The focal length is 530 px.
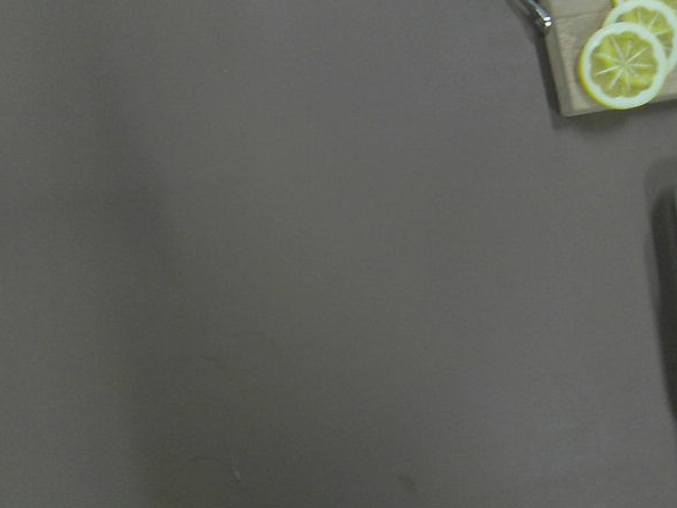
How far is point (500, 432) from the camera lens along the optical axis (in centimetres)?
36.6

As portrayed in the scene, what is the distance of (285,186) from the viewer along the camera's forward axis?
1.183ft

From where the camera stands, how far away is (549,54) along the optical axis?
0.369m

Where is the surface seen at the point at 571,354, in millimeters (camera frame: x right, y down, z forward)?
(163, 70, 371)

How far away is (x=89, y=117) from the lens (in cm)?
35.3

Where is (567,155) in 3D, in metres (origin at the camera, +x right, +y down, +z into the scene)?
(0.162, -0.069, 0.374)

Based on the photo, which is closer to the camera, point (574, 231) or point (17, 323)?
point (17, 323)

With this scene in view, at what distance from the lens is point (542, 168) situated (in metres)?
0.373

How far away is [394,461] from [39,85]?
346 mm

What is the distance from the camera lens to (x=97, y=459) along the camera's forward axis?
1.140ft

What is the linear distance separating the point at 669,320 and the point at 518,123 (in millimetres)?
177

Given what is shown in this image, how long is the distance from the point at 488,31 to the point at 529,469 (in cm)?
30.7

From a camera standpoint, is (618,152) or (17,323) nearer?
(17,323)

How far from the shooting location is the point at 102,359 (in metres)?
0.349

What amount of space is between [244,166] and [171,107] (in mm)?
62

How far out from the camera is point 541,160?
0.373 m

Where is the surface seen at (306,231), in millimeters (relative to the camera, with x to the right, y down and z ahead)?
(-22, -16, 361)

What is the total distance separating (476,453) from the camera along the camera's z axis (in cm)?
36.4

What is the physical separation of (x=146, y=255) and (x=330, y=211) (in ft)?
0.412

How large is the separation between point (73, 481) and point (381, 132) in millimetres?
309
